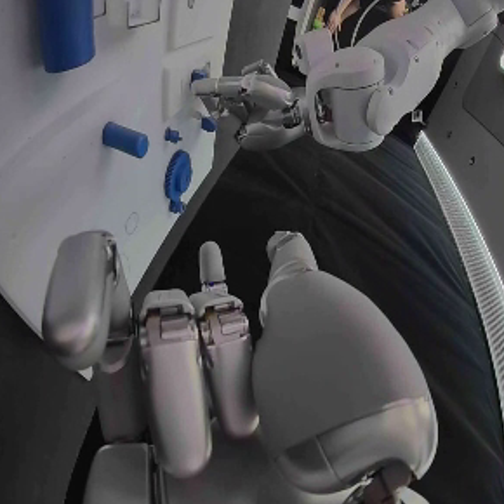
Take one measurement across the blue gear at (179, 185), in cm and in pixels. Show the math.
True size ~ 7.3 cm
Opposite edges: (179, 152), (179, 212)
Size in pixels = 212 - 152 = 60 px
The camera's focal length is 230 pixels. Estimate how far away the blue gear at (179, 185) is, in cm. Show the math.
Depth = focal length * true size / size in pixels = 230 * 7.3 / 60 = 28.0 cm
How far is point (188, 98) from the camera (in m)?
0.256
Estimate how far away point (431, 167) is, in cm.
221.3
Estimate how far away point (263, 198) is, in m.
0.992
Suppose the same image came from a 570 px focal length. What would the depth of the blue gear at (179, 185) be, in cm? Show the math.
Depth = focal length * true size / size in pixels = 570 * 7.3 / 60 = 69.3 cm
